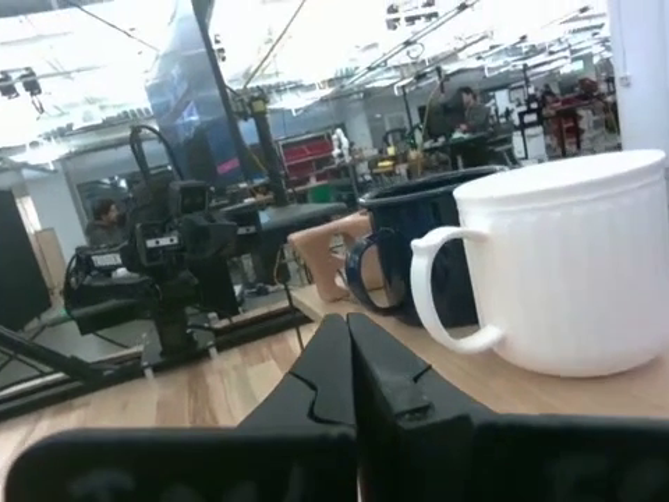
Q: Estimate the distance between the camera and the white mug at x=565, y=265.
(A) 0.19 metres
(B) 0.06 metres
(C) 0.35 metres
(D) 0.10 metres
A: A
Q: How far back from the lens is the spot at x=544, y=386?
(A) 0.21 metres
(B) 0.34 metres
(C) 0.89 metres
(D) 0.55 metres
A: A
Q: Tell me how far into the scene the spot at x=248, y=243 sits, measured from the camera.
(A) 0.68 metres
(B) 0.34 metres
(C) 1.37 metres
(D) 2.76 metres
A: A
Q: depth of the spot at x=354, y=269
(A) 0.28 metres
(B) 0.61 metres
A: A
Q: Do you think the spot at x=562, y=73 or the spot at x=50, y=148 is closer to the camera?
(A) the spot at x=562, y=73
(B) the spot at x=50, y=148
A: B
